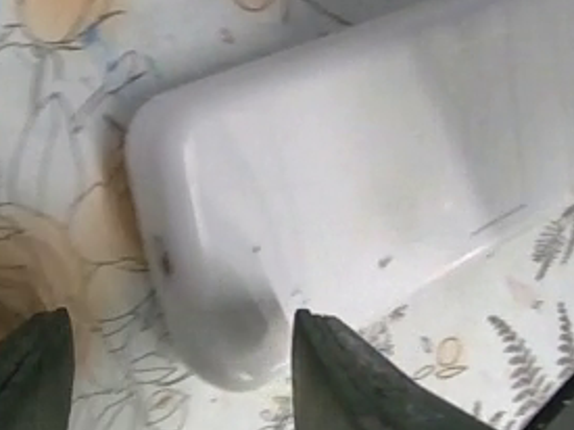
- Estimate the camera's range to the point at 291,309. Tell me briefly.
- Looks like 6.3 inches.
- The point at 80,380: more than 4 inches from the lens or not? Reply YES or NO.
- YES
- Who's farther from the camera here, the point at 44,389 or the point at 458,322? Answer in a sentence.
- The point at 458,322 sits farther back.
- What's the range from the camera to the point at 562,234? Answer in a sentence.
- That's 9.4 inches.
- For this image, determine the depth of the point at 462,149. Answer in a sentence.
- The depth is 7.1 inches.
- So how far away from us is the point at 487,59 in this picture? Tell me briefly.
- Maybe 7.2 inches.
